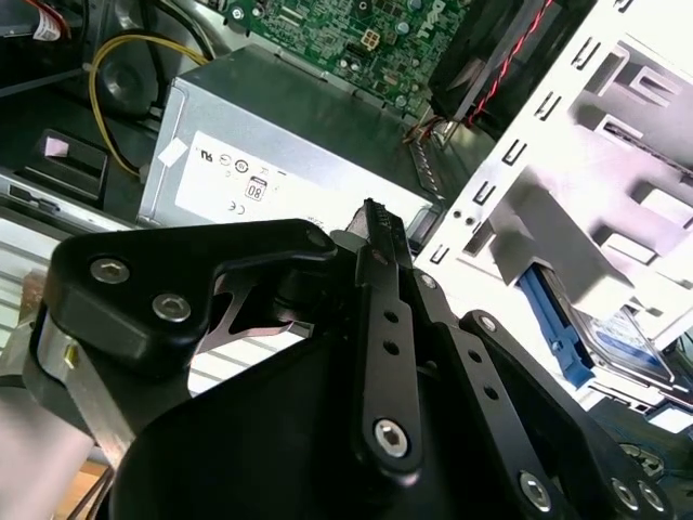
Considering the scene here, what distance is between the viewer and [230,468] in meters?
0.059

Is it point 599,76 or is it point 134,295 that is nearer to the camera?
point 134,295

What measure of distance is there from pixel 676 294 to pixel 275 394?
0.495 meters

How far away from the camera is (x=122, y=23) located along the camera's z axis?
0.308 meters

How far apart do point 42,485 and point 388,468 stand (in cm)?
46.4

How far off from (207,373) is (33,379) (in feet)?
1.416

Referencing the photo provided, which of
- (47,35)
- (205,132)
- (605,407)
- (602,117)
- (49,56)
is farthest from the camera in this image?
(605,407)

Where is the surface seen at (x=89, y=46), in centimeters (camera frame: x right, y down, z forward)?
(-18.8, -15.4, 31.1)

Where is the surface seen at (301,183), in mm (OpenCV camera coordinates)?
(-22, -36, 212)

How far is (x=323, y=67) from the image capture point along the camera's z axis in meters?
0.314

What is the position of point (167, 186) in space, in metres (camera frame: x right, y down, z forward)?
(-0.090, -0.035, 0.215)

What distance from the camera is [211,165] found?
0.684ft

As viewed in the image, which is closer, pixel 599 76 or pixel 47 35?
pixel 47 35

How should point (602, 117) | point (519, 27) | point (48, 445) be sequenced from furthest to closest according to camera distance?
1. point (48, 445)
2. point (602, 117)
3. point (519, 27)

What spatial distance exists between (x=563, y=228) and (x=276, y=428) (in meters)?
0.304

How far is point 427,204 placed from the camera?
0.705ft

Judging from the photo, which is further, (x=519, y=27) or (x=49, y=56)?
(x=49, y=56)

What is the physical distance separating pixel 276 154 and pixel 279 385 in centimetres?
14.8

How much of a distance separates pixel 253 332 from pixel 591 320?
30.0cm

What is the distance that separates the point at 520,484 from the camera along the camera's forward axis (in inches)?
2.56

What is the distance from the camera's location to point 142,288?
7.7cm

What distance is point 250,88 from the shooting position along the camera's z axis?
0.225m

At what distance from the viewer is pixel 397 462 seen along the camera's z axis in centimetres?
6.2
